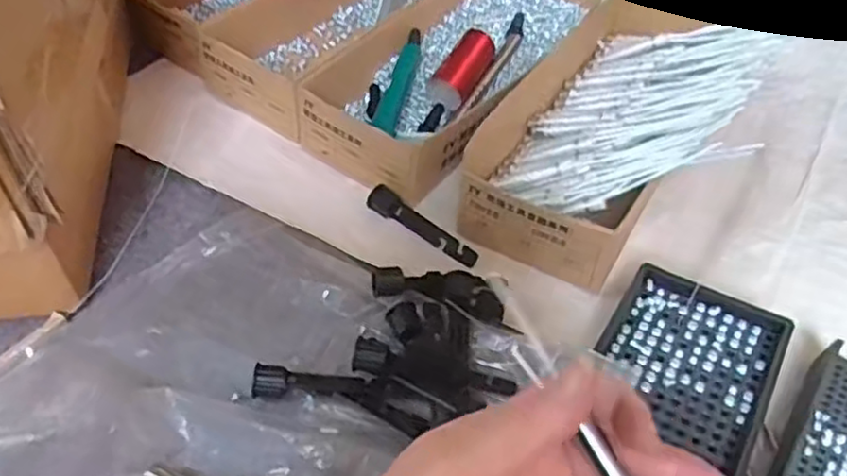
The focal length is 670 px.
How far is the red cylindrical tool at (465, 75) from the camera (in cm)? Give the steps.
Opposite edges: (485, 32), (435, 102)
True span across the view ≈ 6.5 cm
Span in the image = sqrt((485 - 435)^2 + (102 - 32)^2) = 86 px
Depth = focal length * true span / span in the image = 670 * 6.5 / 86 = 50.6 cm
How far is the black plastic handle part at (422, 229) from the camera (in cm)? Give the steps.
Opposite edges: (370, 191), (476, 262)
True span across the view ≈ 8.4 cm
Span in the image = sqrt((476 - 370)^2 + (262 - 191)^2) = 128 px
Depth = focal length * true span / span in the image = 670 * 8.4 / 128 = 44.0 cm
